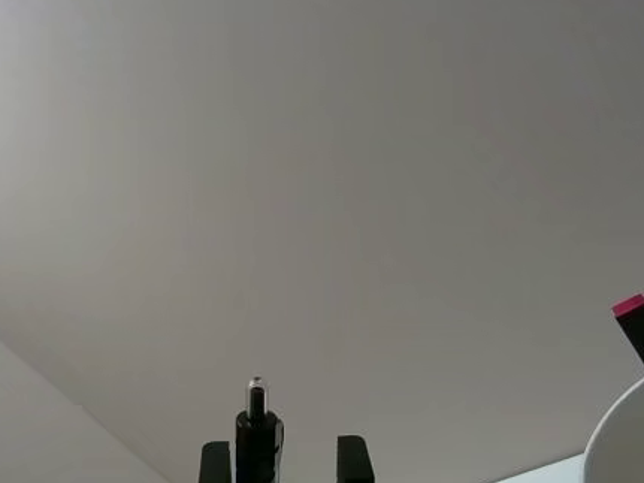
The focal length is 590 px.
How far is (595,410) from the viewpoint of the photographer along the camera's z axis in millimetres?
448

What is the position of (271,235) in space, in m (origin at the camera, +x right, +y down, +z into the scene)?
(-0.041, -0.004, 0.471)

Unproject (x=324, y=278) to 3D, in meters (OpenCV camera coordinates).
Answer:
(0.002, 0.031, 0.476)

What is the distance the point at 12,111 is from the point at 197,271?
213 mm

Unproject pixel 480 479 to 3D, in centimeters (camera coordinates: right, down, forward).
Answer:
(14.8, 22.3, 54.8)

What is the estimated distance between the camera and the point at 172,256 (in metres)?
0.53

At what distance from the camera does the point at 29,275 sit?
0.65m

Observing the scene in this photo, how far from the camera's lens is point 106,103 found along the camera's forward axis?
454 millimetres

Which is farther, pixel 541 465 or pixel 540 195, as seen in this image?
pixel 541 465

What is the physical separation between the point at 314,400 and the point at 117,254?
0.24m

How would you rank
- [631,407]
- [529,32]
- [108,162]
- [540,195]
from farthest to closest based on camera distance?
[108,162] → [540,195] → [529,32] → [631,407]

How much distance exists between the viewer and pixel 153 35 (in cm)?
40.2

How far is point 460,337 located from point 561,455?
0.14m

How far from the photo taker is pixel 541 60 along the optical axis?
0.32m

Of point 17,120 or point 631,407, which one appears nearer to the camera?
point 631,407

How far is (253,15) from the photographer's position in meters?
0.37

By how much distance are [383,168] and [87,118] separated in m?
0.25

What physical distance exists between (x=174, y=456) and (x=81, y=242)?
14.62 inches

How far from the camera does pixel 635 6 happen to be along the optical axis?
29.3cm

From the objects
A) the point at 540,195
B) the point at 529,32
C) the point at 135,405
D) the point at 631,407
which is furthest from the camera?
the point at 135,405

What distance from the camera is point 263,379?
0.59m

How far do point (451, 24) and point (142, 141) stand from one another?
253 millimetres

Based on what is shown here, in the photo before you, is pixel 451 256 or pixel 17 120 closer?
pixel 451 256
